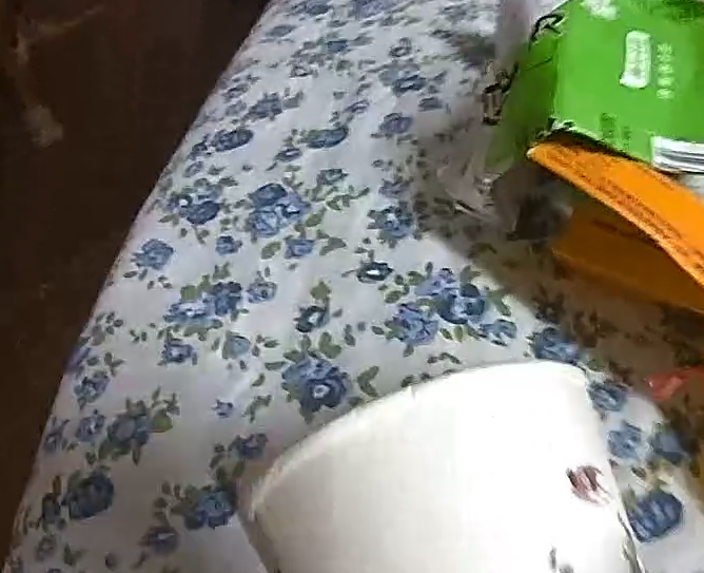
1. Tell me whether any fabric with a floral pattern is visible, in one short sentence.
Yes, there is fabric with a floral pattern.
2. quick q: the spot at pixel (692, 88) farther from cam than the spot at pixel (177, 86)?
No.
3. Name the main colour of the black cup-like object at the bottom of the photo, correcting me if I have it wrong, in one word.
White
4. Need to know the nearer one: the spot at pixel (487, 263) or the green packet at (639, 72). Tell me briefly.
That's the green packet at (639, 72).
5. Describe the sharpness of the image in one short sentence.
The image is somewhat soft and lacks fine detail.
